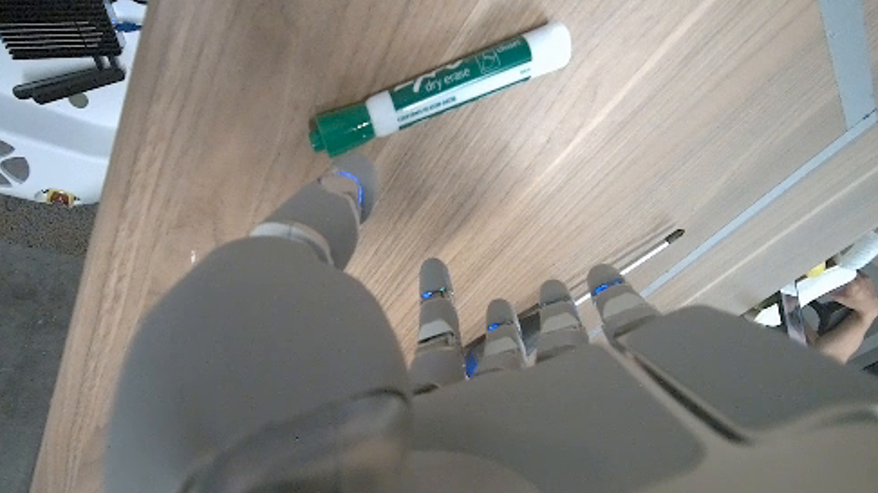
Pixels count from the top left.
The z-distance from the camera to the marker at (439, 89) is 174 mm.
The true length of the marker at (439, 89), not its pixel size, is 123 mm.
